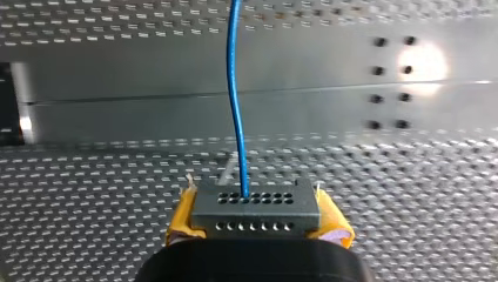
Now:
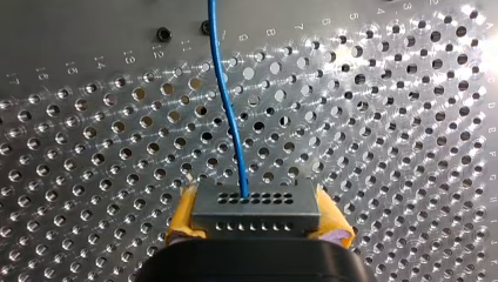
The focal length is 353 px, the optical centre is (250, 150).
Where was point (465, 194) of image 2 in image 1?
out of view
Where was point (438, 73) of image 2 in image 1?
out of view
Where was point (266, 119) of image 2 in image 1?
[424, 181]
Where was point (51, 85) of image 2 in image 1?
[300, 143]
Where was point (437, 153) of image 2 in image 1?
out of view
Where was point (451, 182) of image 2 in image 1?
out of view
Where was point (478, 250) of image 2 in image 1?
out of view
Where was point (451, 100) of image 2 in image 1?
out of view
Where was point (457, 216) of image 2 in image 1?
out of view
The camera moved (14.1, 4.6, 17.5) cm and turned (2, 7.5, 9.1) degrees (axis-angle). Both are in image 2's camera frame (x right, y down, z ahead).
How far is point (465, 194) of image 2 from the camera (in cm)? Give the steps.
Match in image 1: out of view, so can't triangulate
Estimated depth: about 29.3 cm
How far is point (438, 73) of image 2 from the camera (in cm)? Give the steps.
Match in image 1: out of view, so can't triangulate
Estimated depth: about 26.8 cm
